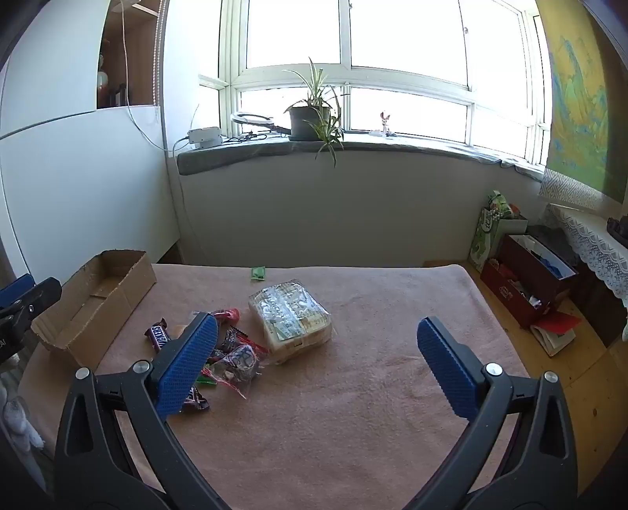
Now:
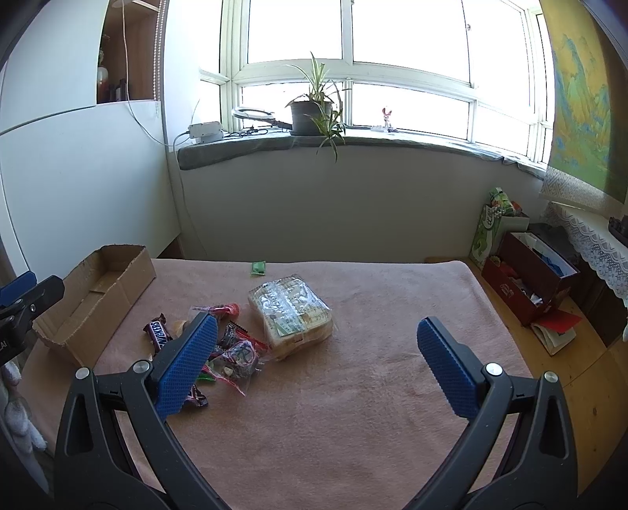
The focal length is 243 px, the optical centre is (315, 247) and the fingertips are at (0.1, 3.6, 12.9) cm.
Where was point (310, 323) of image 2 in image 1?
[309, 327]
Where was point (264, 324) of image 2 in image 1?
[264, 328]
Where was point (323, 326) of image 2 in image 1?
[322, 330]
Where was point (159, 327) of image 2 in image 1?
[160, 332]
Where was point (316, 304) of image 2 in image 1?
[316, 308]
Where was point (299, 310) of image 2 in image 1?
[298, 314]
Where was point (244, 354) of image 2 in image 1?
[245, 358]
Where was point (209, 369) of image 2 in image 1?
[210, 373]
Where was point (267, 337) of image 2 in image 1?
[267, 341]
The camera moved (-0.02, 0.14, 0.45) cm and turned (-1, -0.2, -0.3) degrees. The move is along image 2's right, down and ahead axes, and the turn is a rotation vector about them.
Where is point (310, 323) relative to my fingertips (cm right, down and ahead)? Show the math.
In image 1: (309, 327)
Lens distortion: small
With the camera's turn undone = (309, 327) rotated by (1, 0.2, 0.3) degrees = (309, 322)
Shift in x = 309 - 310 = -1 px, too small to triangulate
Depth ≈ 26.0 cm
Right of the camera ≈ -0.6 cm
Down from the camera ≈ 8.3 cm
From the fingertips = (right, down, depth) - fingertips = (-0.6, 8.3, 26.0) - (0.1, 3.6, 12.9) = (-0.7, 4.7, 13.1) cm
Is that point where the fingertips would close? no
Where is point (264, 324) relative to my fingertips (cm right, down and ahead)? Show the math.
In image 1: (264, 328)
Lens distortion: small
With the camera's turn undone = (264, 328) rotated by (1, 0.2, 0.3) degrees = (265, 323)
Shift in x = 265 - 264 = 1 px, too small to triangulate
Depth ≈ 26.5 cm
Right of the camera ≈ -5.9 cm
Down from the camera ≈ 8.8 cm
From the fingertips = (right, down, depth) - fingertips = (-5.9, 8.8, 26.5) - (0.1, 3.6, 12.9) = (-6.0, 5.2, 13.6) cm
Is that point where the fingertips would close? no
